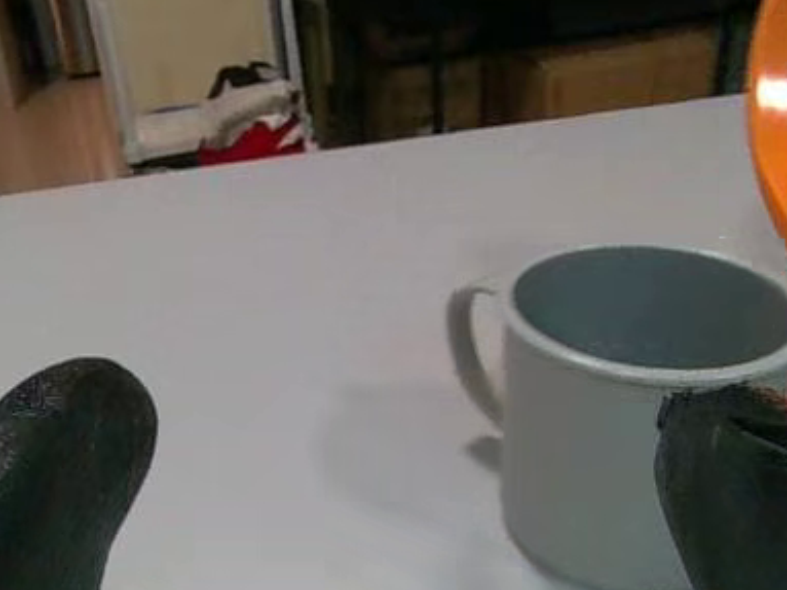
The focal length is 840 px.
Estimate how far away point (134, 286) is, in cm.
44.3
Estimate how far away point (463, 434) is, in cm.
30.8
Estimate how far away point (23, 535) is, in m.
0.066
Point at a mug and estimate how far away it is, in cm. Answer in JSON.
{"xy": [633, 399], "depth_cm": 20.3}
